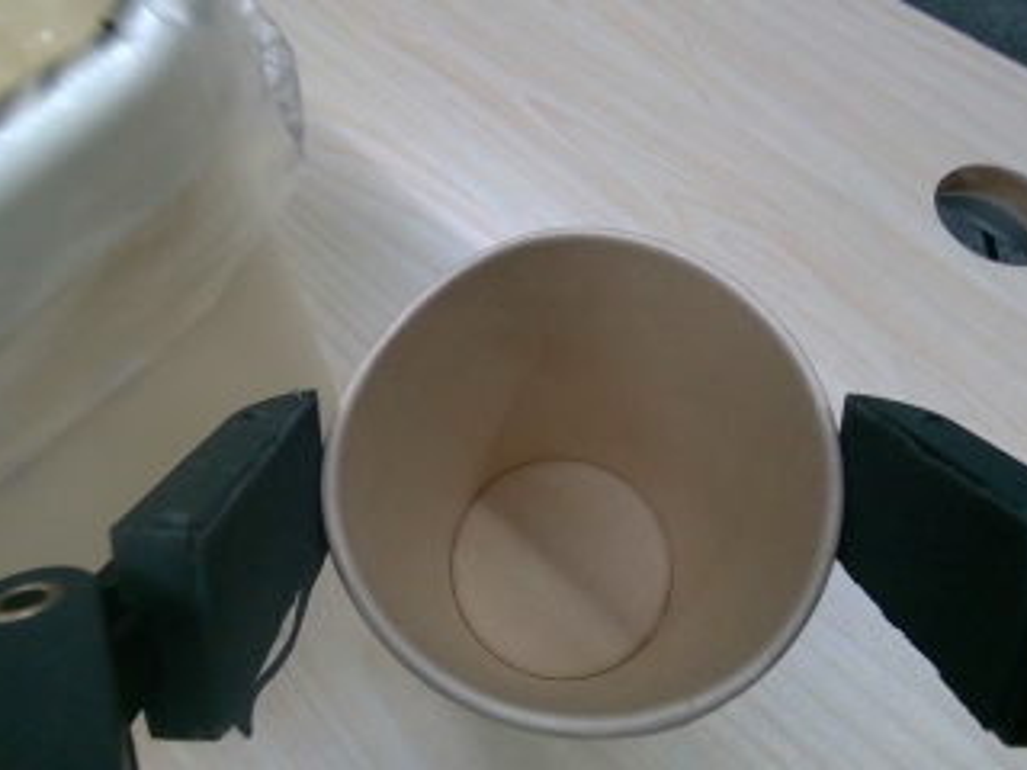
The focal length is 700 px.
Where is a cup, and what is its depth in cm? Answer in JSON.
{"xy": [585, 473], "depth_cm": 17.6}
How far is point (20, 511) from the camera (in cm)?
11.6
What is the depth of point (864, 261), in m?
0.256
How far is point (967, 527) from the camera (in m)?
0.071
